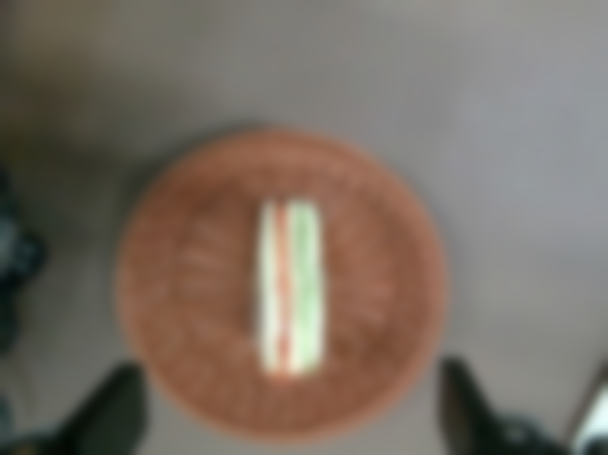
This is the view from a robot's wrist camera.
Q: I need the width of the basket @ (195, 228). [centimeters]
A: around 29.2 cm
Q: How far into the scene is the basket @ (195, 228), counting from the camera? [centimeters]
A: around 47.4 cm
